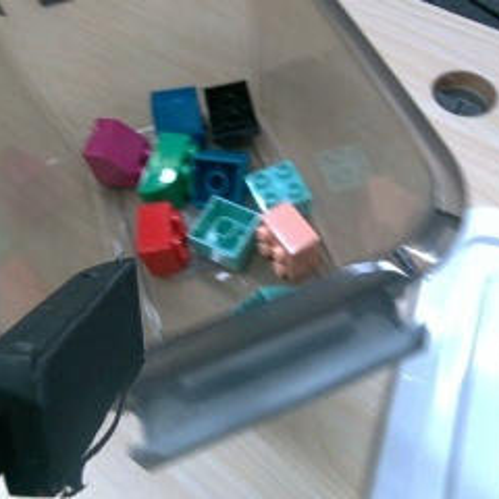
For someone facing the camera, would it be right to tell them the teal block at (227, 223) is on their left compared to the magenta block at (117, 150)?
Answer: Yes
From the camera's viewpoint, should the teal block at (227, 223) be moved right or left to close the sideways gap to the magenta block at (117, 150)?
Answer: Left
